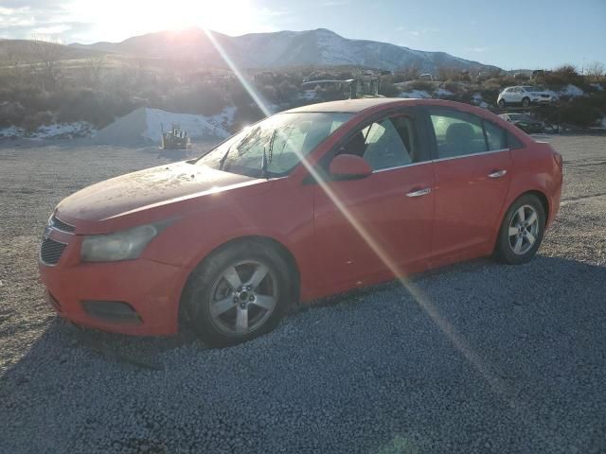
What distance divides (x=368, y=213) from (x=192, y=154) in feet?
48.0

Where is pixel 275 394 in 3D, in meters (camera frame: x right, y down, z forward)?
(-0.16, 0.95, 2.78)

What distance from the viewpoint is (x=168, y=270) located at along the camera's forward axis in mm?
2943

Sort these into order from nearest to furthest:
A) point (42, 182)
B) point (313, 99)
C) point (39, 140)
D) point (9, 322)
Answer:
point (9, 322) < point (42, 182) < point (39, 140) < point (313, 99)

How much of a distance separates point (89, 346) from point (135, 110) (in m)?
25.5

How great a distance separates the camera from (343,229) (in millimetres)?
3541

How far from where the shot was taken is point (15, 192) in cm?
923

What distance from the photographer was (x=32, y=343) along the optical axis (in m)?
3.32

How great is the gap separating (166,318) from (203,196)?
0.81m

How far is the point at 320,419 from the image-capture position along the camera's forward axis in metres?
2.56

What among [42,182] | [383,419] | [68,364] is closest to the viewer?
[383,419]

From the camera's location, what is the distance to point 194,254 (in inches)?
117

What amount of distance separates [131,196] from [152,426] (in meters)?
1.54

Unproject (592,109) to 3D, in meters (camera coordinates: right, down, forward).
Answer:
(19.05, -7.76, 32.22)

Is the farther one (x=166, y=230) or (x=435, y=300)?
(x=435, y=300)

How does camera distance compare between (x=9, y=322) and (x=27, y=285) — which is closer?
(x=9, y=322)

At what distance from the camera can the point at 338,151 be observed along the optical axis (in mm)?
3639

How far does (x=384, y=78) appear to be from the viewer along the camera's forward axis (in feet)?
148

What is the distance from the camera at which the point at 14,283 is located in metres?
4.38

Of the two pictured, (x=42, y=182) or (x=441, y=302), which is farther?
(x=42, y=182)

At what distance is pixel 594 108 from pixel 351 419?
1454 inches

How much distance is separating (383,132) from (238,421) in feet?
8.01

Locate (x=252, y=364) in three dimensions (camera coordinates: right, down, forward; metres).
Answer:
(-0.32, 0.87, 3.08)
